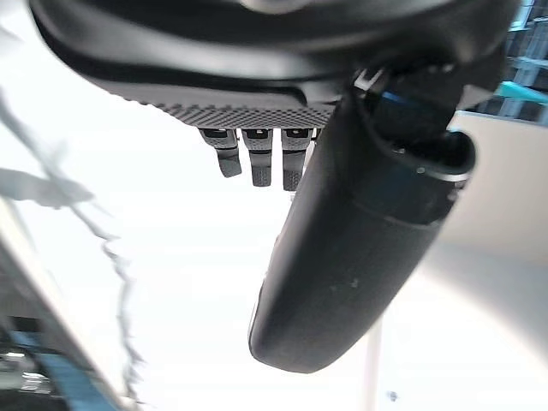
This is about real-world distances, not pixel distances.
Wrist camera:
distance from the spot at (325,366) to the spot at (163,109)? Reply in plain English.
The 3D distance between the spot at (325,366) and the spot at (163,109) comes to 9.0 cm.
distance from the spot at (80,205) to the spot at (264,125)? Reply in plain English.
The 3D distance between the spot at (80,205) and the spot at (264,125) comes to 36.3 cm.
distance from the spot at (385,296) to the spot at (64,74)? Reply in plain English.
The 3D distance between the spot at (385,296) and the spot at (64,74) comes to 34.8 cm.
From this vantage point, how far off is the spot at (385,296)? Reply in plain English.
The distance from the camera to the spot at (385,296) is 6.3 cm.
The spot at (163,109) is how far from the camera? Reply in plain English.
The range from the camera to the spot at (163,109) is 6.6 cm.
